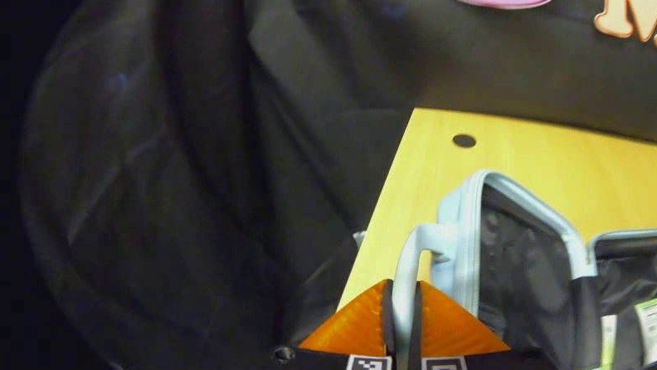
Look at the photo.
the spot at (579, 189) depth (centimeters): 33.3
the spot at (322, 126) depth from viewpoint (centimeters): 73.5
est. distance the spot at (604, 203) to the spot at (579, 189) (centimeters): 6.4
nearest to cam (the spot at (604, 203)|the spot at (406, 75)): spot at (604, 203)
